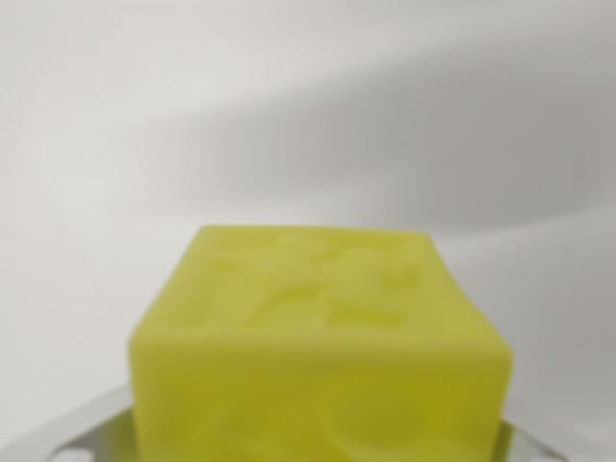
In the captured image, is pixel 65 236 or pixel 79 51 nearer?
pixel 79 51

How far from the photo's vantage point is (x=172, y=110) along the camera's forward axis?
0.217 m

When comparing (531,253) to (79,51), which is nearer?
(79,51)

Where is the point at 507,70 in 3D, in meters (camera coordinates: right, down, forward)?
(0.083, -0.070, 0.212)

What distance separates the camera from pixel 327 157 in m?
0.222

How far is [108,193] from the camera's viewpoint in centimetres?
22.8

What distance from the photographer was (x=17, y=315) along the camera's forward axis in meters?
0.246

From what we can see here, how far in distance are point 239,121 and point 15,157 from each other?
104 mm

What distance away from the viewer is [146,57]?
211 mm

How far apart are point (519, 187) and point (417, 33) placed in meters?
0.083

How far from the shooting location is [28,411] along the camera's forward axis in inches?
10.30

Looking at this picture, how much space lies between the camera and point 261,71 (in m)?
0.212

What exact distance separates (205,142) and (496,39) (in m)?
0.133

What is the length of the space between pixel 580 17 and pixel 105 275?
0.799 ft

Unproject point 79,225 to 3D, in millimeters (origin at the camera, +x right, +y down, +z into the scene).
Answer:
(-112, -3, 233)

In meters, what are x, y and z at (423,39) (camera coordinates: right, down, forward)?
(0.046, -0.082, 0.208)

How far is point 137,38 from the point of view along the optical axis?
0.209 m

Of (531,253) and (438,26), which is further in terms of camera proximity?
(531,253)

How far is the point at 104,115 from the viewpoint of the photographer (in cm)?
21.8
